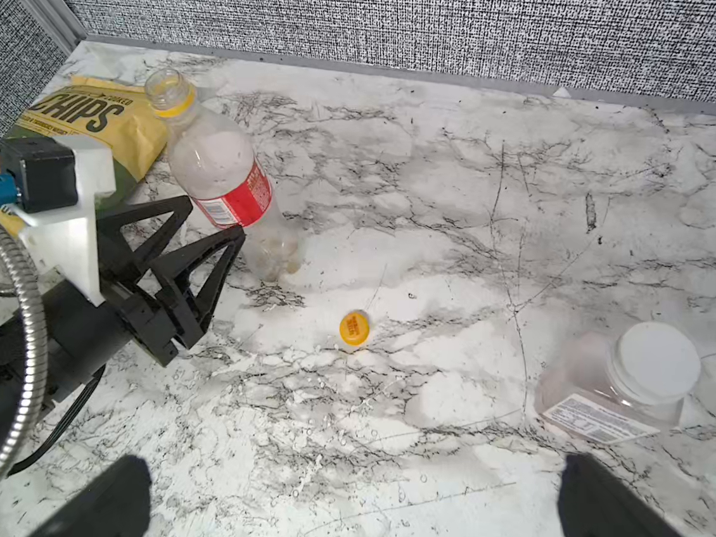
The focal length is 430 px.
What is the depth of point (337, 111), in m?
0.563
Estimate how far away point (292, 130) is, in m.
0.560
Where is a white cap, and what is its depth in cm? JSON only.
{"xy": [653, 363], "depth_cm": 23.0}
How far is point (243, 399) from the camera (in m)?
0.412
